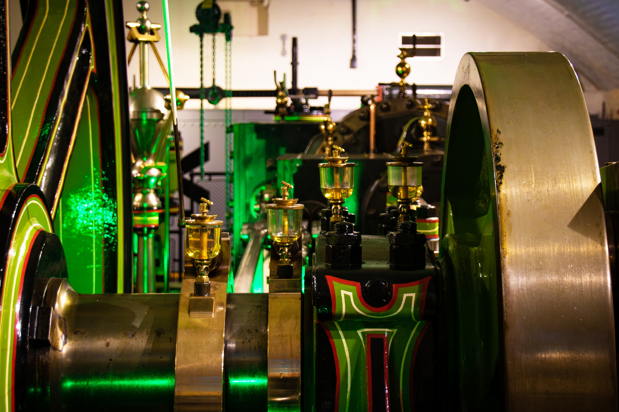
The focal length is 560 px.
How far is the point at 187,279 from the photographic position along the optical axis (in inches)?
48.1

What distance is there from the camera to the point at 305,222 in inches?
133

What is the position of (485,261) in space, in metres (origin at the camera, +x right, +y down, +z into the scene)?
(0.32, 0.10, 1.01)

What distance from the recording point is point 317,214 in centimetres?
333

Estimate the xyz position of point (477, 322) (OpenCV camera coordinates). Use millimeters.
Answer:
(298, 206, 998)

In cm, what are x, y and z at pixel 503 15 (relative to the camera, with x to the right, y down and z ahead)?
(303, -298, 883)

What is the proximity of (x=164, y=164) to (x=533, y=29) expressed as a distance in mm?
7370

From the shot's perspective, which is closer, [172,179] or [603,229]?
[603,229]

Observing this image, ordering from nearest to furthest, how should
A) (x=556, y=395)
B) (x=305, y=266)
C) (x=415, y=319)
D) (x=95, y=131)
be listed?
(x=556, y=395) → (x=415, y=319) → (x=305, y=266) → (x=95, y=131)

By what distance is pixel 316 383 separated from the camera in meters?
1.08

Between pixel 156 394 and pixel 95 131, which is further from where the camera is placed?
pixel 95 131

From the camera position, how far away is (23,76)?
4.71 ft

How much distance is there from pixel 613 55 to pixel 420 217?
645cm

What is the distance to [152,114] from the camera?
2.83m

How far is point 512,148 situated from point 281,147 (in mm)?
3919

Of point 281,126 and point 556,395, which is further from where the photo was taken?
point 281,126

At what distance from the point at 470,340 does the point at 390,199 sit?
69.6 inches

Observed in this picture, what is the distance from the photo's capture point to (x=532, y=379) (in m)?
0.80

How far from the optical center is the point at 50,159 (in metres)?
1.42

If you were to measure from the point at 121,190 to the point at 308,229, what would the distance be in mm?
1520

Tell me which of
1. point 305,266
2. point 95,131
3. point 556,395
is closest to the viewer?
point 556,395

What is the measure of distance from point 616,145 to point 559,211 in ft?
26.7

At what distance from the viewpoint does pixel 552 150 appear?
84 centimetres
